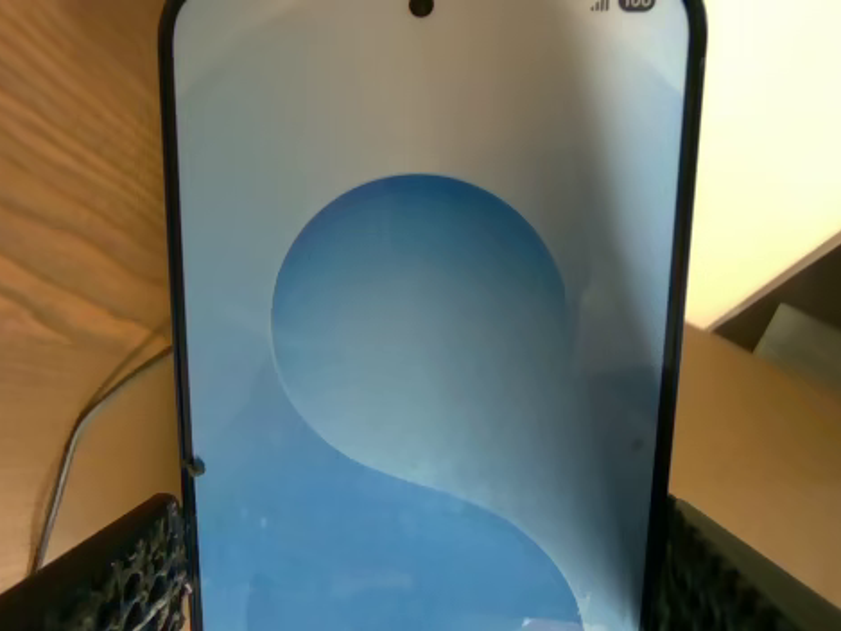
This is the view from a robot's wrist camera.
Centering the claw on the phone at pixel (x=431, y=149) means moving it 0.00 m right and 0.06 m up.
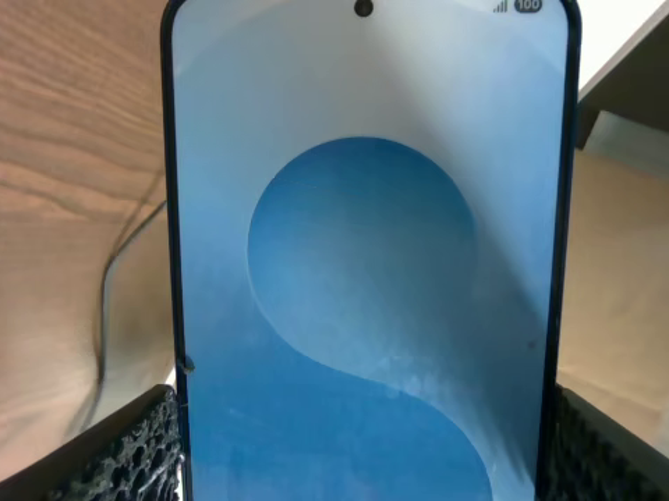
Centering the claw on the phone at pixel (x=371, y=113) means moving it 0.00 m right and 0.06 m up.
